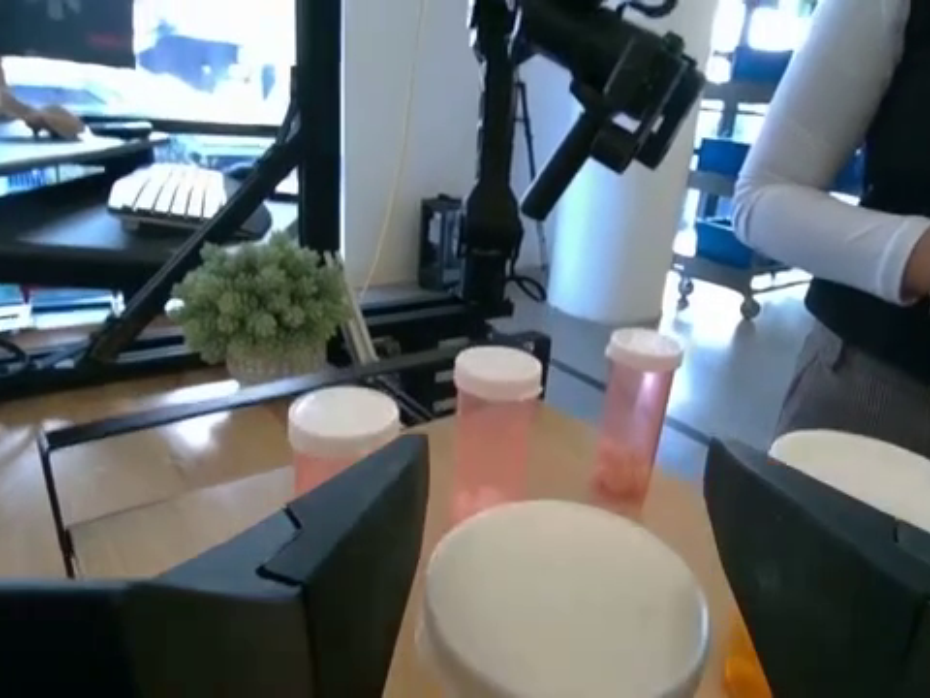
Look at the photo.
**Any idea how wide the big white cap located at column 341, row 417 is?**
~3 cm

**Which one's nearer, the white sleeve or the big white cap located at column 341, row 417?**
the big white cap

